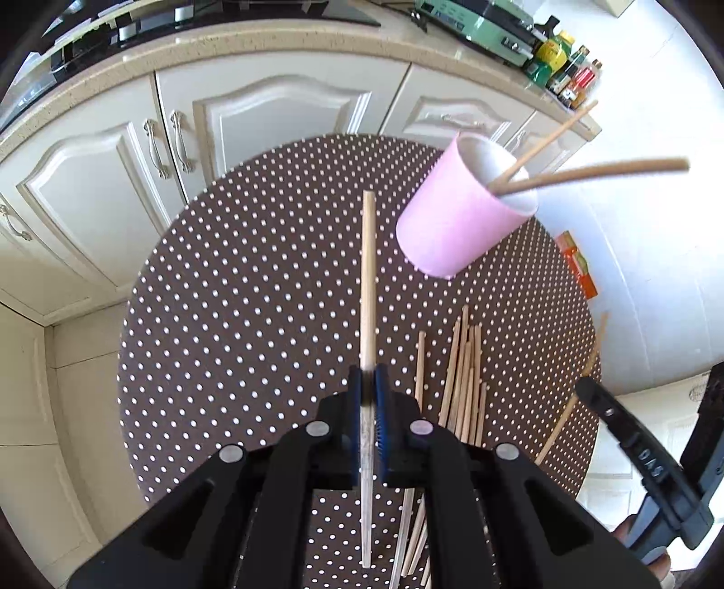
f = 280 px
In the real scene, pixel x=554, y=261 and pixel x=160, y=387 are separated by 48.4 centimeters, point to point.
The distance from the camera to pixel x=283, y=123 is 40.0 centimeters.
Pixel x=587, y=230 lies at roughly 77.9 centimeters from the camera.
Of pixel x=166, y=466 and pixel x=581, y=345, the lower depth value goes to pixel x=166, y=466.
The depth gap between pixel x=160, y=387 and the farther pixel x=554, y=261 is 18.2 centimeters.
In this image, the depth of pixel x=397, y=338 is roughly 22.6 centimeters.
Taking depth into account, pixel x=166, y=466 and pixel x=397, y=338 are 21.3 centimeters apart.
